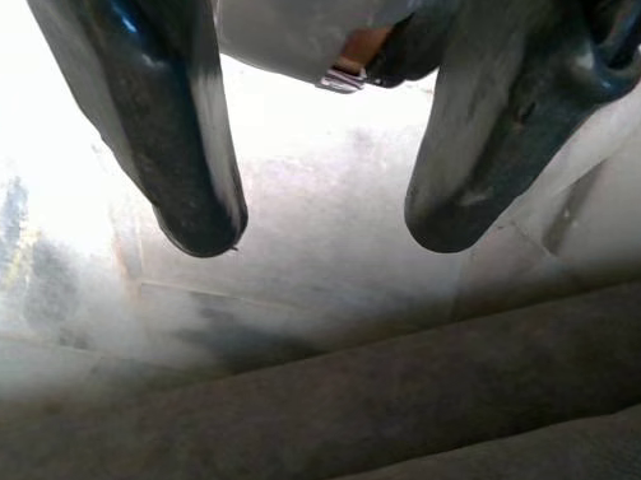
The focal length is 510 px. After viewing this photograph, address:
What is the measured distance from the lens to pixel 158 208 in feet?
0.246

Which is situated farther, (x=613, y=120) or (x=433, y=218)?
(x=613, y=120)

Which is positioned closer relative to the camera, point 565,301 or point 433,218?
point 433,218

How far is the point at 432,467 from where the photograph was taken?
28.9 centimetres

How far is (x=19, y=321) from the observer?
0.497 metres

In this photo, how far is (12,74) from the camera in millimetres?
386

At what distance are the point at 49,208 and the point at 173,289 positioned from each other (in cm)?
13.8

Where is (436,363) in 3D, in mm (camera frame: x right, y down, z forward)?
(92, 99, 402)

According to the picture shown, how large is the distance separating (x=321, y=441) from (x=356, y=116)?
268mm

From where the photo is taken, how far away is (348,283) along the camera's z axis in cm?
52.6

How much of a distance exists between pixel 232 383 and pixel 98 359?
0.191 m

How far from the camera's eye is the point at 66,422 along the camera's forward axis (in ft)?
1.408

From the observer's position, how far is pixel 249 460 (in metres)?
0.337

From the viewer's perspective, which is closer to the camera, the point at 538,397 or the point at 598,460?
the point at 598,460

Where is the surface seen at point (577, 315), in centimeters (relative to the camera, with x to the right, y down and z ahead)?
(21.7, 6.4, 42.7)

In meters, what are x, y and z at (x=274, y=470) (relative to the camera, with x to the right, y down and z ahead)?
(-0.030, 0.151, 0.324)

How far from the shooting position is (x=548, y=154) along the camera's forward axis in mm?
66

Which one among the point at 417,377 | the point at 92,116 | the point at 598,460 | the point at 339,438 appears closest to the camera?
the point at 92,116

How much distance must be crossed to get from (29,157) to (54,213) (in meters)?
0.055

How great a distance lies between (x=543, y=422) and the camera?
334mm

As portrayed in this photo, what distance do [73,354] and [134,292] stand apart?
0.105m

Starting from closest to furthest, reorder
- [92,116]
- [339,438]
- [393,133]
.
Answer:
[92,116] → [339,438] → [393,133]

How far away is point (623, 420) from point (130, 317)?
0.435 meters
